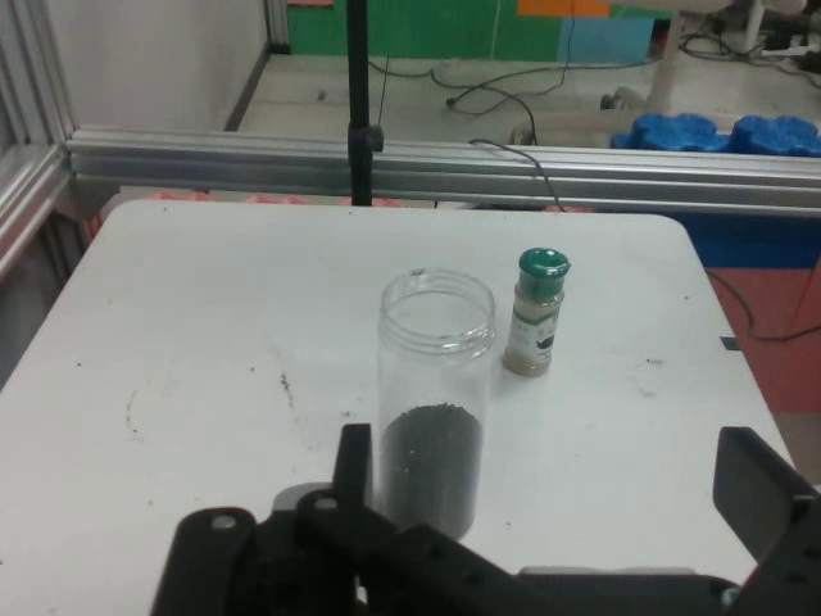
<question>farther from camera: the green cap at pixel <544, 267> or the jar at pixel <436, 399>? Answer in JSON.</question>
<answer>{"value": "green cap"}</answer>
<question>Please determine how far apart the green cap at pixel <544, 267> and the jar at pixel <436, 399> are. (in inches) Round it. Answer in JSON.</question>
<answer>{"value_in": 8}</answer>
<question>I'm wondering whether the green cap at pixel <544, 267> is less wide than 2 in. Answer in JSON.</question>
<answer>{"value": true}</answer>
